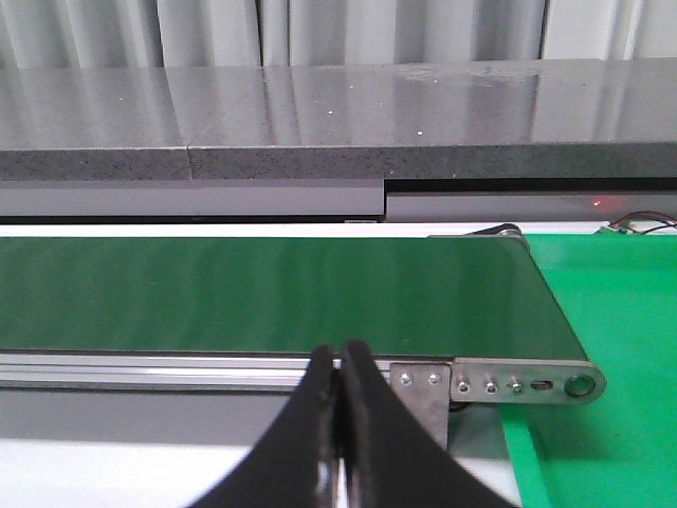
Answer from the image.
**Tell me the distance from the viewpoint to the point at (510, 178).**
Around 56.9 centimeters.

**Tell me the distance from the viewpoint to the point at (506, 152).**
Around 55.5 centimeters.

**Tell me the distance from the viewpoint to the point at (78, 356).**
Around 30.3 centimeters.

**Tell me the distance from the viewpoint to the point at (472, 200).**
Around 60.4 centimeters.

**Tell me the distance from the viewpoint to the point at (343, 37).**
Around 109.7 centimeters.

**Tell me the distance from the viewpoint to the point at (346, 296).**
Around 34.8 centimeters.

